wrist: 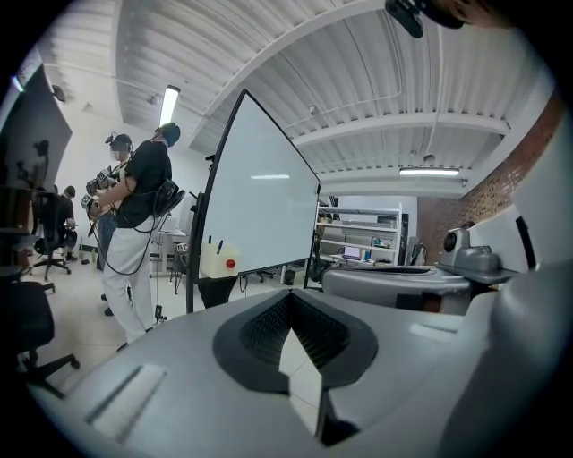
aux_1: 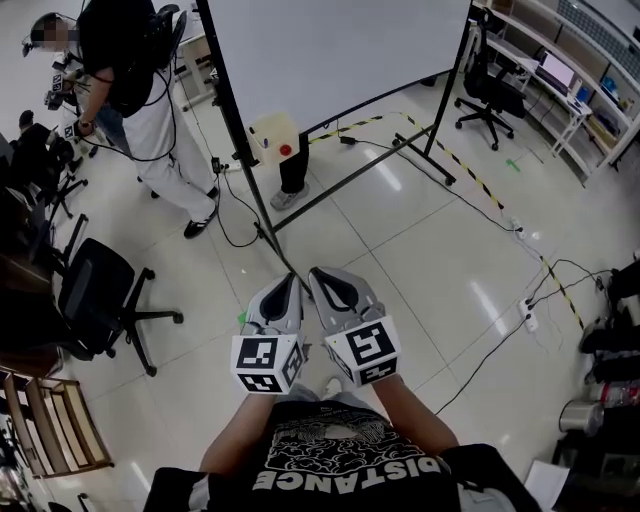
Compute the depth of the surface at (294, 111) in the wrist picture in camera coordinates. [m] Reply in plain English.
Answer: The distance from the camera to the surface at (294, 111) in the wrist picture is 1.71 meters.
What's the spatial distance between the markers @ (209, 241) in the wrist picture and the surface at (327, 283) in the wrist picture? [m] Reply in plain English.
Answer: The surface at (327, 283) in the wrist picture lies at a distance from the markers @ (209, 241) in the wrist picture of about 0.43 meters.
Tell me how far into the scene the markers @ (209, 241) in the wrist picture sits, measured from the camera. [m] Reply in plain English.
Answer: In camera coordinates, the markers @ (209, 241) in the wrist picture has a depth of 0.41 meters.
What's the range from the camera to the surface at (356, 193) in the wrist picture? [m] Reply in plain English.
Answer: The z-distance from the camera to the surface at (356, 193) in the wrist picture is 3.44 meters.
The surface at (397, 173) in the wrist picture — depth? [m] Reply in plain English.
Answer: The surface at (397, 173) in the wrist picture is at a depth of 2.46 meters.
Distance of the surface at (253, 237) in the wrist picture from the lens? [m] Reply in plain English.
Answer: Along the camera's viewing axis, the surface at (253, 237) in the wrist picture is 0.67 meters out.
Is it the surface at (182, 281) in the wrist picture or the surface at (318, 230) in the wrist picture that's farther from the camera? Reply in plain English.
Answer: Of the surface at (182, 281) in the wrist picture and the surface at (318, 230) in the wrist picture, the more distant from the viewpoint is the surface at (318, 230) in the wrist picture.
